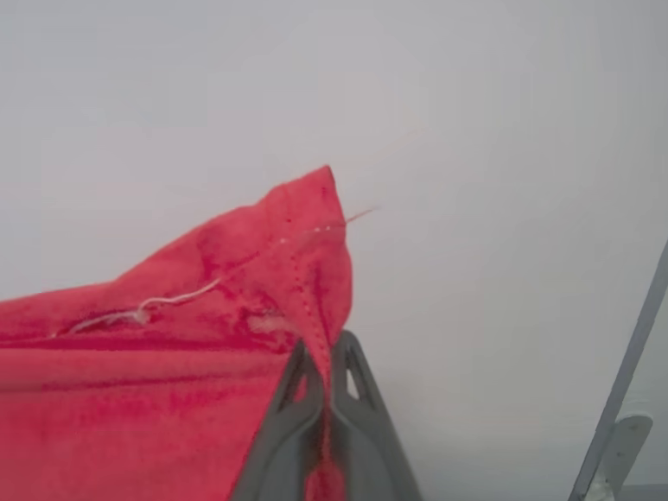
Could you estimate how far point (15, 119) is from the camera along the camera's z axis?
27.8 cm

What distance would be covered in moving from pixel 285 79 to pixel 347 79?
0.127ft

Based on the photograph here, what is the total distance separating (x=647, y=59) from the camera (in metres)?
0.274

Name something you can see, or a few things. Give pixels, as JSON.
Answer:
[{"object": "loose thread", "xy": [194, 295]}]

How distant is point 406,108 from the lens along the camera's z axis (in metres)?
0.281

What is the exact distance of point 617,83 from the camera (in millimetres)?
280

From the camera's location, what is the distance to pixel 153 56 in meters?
0.259

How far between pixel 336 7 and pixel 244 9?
0.055 m

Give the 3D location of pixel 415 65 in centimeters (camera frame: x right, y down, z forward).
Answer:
(4.9, -11.3, 26.9)

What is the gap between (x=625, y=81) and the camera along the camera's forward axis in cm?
28.0

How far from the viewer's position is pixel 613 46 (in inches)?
10.49

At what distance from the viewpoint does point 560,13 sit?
10.12 inches

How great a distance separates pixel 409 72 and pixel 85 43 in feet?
0.654

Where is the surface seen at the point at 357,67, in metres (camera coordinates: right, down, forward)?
(0.014, -0.112, 0.268)
